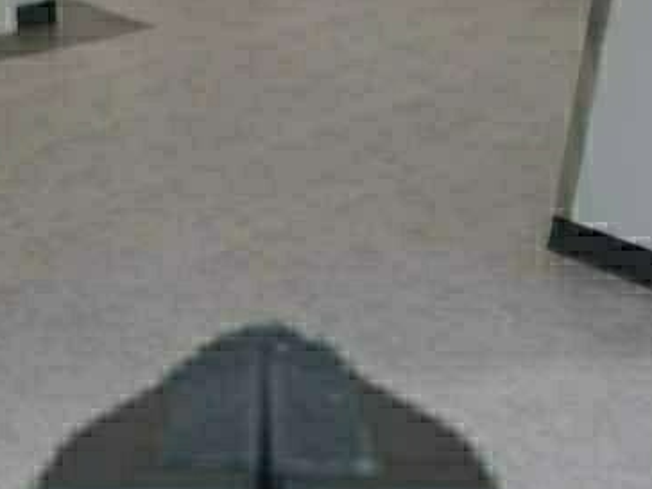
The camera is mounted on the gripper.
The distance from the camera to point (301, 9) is 4.60 metres.
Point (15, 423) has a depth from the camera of 2.08 metres.
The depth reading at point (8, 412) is 2.10 metres.
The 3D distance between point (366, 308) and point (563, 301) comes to 0.43 metres.
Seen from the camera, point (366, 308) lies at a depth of 2.51 metres.
